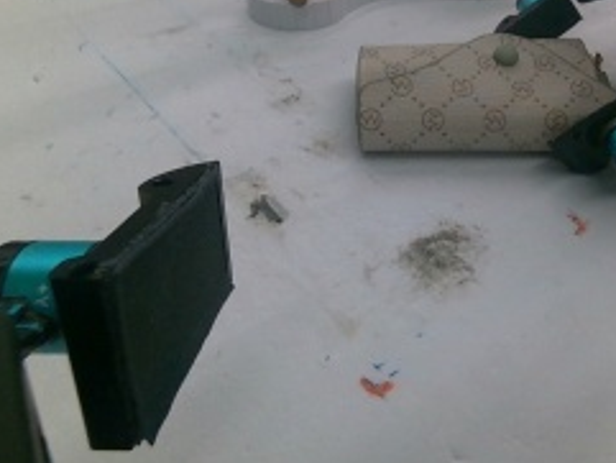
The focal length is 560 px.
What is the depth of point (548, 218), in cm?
20.3
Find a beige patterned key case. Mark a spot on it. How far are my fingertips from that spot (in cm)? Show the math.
Where the fingertips would meet: pixel (441, 218), depth ≈ 11.2 cm
Beige patterned key case: pixel (492, 93), depth ≈ 21.8 cm
Ahead = object depth - fingertip depth = 21.8 - 11.2 = 10.6 cm
Right of the fingertips ≈ 3.0 cm
Down from the fingertips ≈ -4.3 cm
Straight-line distance = √(ahead² + right² + down²) = √(10.6² + 3.0² + (-4.3)²) = 11.8 cm
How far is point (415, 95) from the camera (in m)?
0.215
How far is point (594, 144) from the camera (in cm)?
21.2
